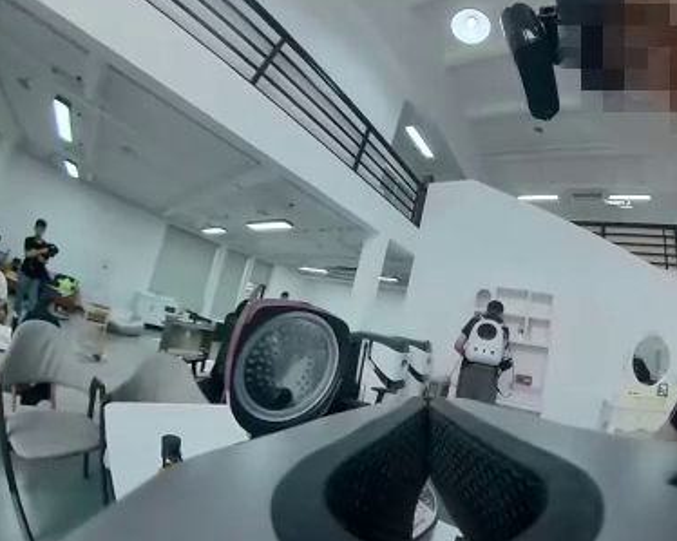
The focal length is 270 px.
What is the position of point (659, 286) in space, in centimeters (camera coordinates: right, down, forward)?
(370.0, 23.4, 179.7)

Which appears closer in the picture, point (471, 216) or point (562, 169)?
point (471, 216)

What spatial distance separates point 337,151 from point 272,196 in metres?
1.192

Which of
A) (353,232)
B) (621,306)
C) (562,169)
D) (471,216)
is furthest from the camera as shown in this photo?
(562,169)

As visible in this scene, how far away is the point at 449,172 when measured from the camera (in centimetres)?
588.6

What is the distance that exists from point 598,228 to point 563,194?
3.127m

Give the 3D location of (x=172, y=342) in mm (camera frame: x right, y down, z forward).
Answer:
(-2853, 1201, 4535)

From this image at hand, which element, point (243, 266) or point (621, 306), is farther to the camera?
point (243, 266)

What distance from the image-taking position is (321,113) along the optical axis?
9.699ft

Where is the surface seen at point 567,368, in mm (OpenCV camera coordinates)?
(2534, 1184, 2306)

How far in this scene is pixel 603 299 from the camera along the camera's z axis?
222.6 centimetres

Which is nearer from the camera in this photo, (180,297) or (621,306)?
(621,306)

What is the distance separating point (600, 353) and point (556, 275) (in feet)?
3.624

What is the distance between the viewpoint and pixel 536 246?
292.0cm

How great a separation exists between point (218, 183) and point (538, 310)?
15.210ft

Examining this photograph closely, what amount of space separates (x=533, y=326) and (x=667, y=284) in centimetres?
185.1

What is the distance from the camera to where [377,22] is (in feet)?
10.568

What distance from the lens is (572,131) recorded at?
13.635 ft

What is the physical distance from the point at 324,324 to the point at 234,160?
3162 mm

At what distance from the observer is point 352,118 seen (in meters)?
3.290

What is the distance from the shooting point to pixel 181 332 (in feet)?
15.153

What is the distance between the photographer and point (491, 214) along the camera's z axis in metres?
3.484

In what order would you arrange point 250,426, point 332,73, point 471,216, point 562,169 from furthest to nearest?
point 562,169
point 471,216
point 332,73
point 250,426
